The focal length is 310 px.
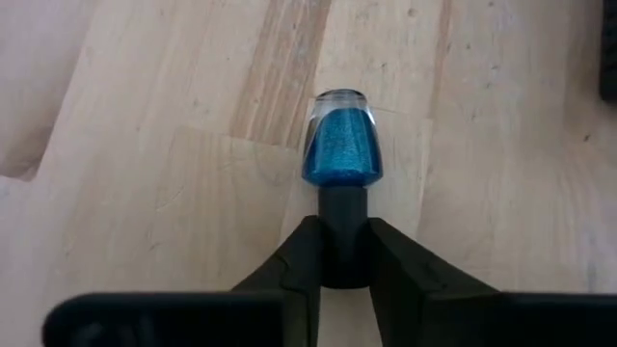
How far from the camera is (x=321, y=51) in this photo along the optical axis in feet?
0.336

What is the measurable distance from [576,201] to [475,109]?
44 millimetres

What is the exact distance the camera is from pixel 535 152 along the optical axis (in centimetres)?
10.0

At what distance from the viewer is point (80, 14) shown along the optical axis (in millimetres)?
102

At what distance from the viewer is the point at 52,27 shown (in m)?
0.102

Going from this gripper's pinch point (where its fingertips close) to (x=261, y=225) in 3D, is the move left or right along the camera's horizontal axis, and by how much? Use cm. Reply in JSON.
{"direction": "left", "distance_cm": 2.5}

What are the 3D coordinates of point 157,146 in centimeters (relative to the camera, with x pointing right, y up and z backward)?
(-4.8, 1.0, -9.8)

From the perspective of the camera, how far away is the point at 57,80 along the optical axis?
0.100 m

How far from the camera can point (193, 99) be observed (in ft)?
0.328

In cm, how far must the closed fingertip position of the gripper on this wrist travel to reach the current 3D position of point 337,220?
2.3

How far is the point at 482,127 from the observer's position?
3.95 inches

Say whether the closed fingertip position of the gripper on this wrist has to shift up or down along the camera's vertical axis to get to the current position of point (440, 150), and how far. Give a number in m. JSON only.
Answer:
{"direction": "up", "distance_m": 0.027}

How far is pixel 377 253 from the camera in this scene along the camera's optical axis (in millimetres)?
83

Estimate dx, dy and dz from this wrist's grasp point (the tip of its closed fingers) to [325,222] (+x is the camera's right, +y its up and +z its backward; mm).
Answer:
(-6, 5, 21)

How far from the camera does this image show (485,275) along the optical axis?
0.096 meters

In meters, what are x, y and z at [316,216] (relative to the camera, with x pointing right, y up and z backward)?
(0.003, -0.012, -0.097)

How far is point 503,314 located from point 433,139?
7.0cm

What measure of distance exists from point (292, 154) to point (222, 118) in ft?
0.083

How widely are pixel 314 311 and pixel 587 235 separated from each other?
94mm

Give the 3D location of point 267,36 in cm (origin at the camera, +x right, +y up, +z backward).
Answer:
(-1.3, 4.6, -10.2)

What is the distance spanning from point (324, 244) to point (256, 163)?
0.033 metres

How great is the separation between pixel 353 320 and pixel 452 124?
69 millimetres
